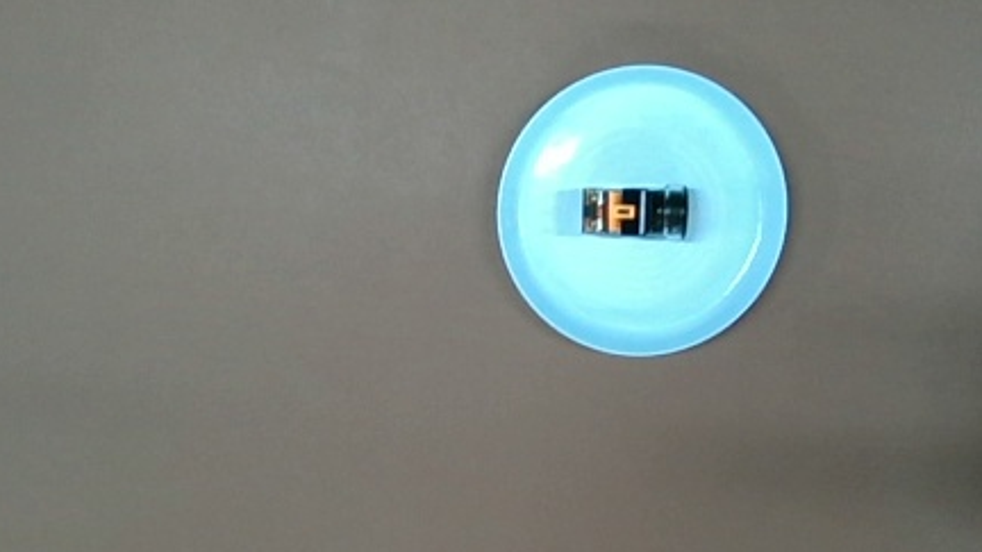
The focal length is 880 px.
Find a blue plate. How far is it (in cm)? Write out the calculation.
Position in the image: (635, 123)
Edges: (642, 67), (642, 355)
Size in the image = 355 − 67 = 288 px
Real size ≈ 18.5 cm
Depth = focal length × real size ÷ size in the image = 880 × 18.5 ÷ 288 = 56.5 cm
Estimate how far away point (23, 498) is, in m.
0.682
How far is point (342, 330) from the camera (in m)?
0.624
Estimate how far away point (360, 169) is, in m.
0.603
